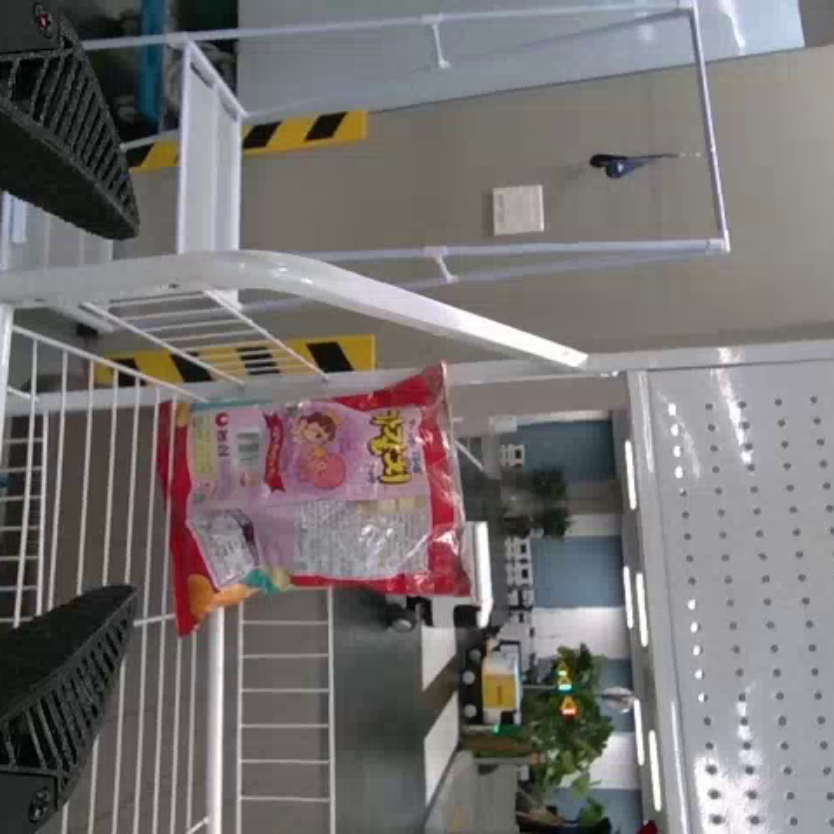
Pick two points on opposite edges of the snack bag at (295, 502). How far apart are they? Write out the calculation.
True span ≈ 20.9 cm
Edges: (173, 520), (457, 479)
Apparent span = sqrt((457 - 173)^2 + (520 - 479)^2) = 287 px
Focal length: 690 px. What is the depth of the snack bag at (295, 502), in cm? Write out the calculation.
Distance = focal length * true span / apparent span = 690 * 20.9 / 287 = 50.2 cm
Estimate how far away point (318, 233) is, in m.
1.741
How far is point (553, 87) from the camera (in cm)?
168.7
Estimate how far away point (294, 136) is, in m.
1.801
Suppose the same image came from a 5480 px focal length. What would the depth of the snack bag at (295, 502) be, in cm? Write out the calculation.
Distance = focal length * true span / apparent span = 5480 * 20.9 / 287 = 399.1 cm
